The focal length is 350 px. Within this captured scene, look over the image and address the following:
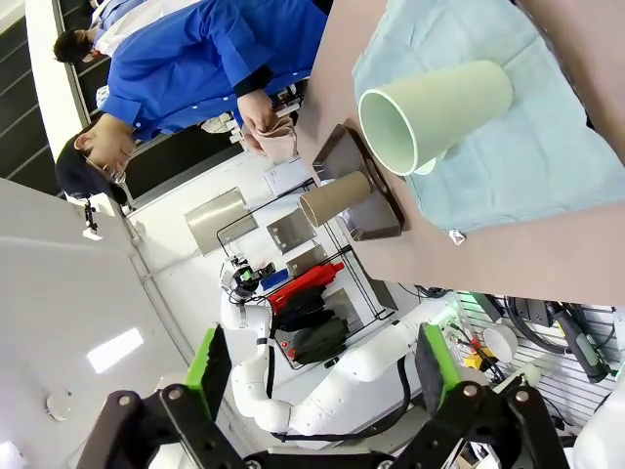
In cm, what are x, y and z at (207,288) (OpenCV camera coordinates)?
(-137.6, 58.4, 432.1)

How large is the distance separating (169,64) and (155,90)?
7.9cm

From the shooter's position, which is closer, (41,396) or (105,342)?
(41,396)

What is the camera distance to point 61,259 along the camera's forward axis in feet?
8.029

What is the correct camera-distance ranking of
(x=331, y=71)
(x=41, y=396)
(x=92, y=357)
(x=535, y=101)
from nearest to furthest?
(x=535, y=101), (x=331, y=71), (x=41, y=396), (x=92, y=357)

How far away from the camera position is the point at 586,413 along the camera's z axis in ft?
2.013

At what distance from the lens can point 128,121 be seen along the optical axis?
853mm

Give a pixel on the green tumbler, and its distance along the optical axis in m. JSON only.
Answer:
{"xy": [435, 112], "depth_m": 0.282}

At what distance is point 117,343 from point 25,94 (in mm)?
3189

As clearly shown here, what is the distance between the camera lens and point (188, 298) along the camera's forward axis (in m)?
4.277

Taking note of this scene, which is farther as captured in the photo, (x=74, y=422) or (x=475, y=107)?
(x=74, y=422)

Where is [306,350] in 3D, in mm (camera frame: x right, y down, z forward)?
(-120, 1287, 4103)

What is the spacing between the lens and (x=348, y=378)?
3.303ft

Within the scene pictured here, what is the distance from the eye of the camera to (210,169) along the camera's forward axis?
440.0 cm

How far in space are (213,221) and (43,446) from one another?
337.4cm

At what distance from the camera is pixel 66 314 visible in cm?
222.8

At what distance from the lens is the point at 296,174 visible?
4395 millimetres

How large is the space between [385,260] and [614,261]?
743 mm
